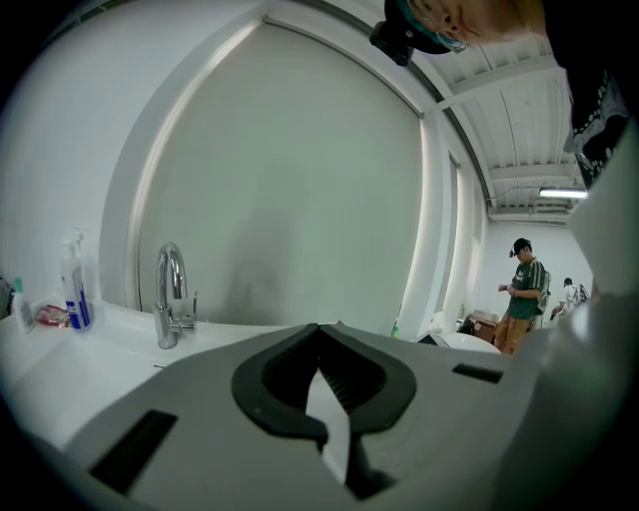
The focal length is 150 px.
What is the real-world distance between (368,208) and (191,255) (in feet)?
2.81

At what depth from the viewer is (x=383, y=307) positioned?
3.222 feet

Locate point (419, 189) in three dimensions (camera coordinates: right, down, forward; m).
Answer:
(0.807, -0.529, 1.028)

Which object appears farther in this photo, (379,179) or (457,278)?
(457,278)

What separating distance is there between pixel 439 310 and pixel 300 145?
227.3cm

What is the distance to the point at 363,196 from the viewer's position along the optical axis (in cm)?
77.3

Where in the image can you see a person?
(521,294)

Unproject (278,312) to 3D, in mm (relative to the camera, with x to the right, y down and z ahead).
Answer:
(-186, 262, 636)

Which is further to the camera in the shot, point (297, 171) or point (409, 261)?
point (409, 261)

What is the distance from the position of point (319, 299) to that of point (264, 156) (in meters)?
0.69

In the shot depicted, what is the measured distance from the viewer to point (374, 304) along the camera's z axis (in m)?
0.93

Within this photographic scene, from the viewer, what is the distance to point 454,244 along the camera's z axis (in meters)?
1.54

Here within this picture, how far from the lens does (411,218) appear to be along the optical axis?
1003 mm

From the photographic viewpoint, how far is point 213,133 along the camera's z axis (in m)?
0.41

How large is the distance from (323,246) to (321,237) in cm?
4.3

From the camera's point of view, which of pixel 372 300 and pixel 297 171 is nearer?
pixel 297 171

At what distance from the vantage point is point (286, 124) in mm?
535

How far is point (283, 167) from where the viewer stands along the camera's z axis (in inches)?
22.23
